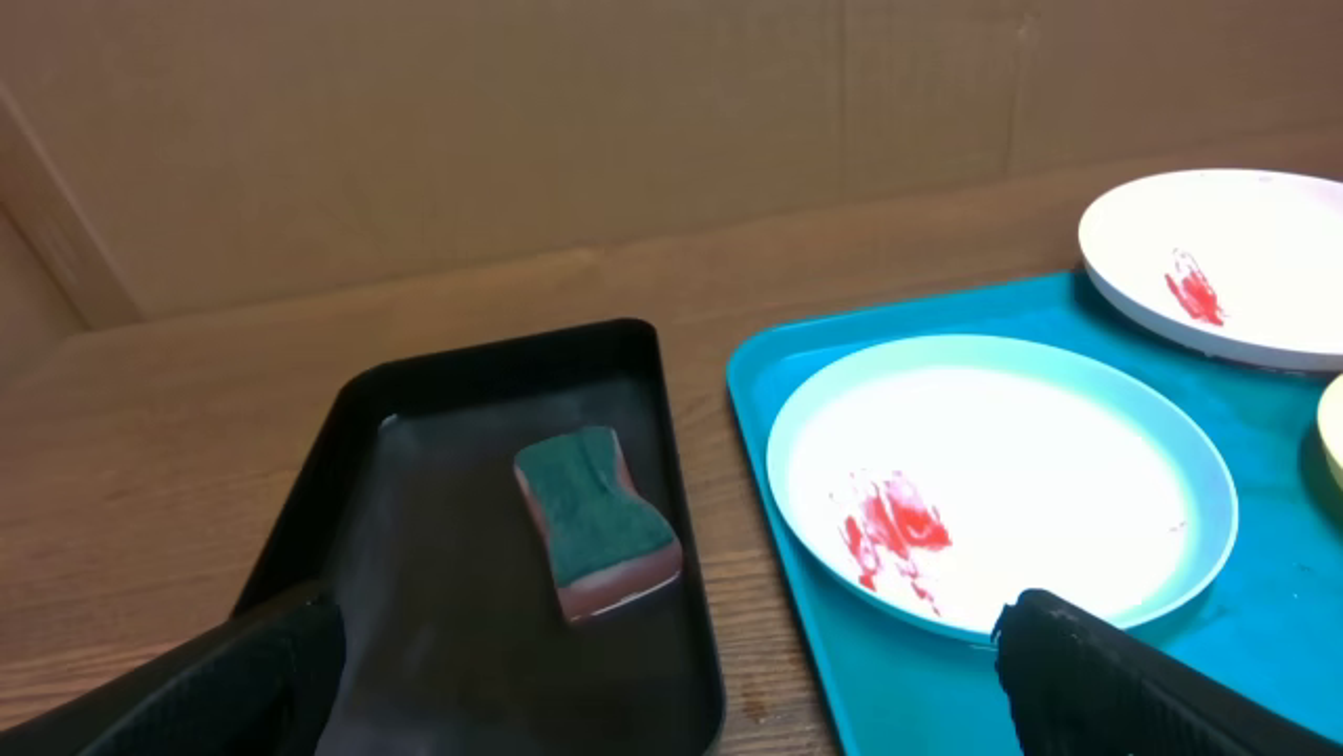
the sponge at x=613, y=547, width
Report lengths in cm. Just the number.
4.7
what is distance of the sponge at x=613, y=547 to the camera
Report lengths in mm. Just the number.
283
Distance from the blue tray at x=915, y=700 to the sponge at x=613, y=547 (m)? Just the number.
0.127
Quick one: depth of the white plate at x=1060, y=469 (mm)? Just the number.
312
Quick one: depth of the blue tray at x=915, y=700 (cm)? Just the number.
23.9
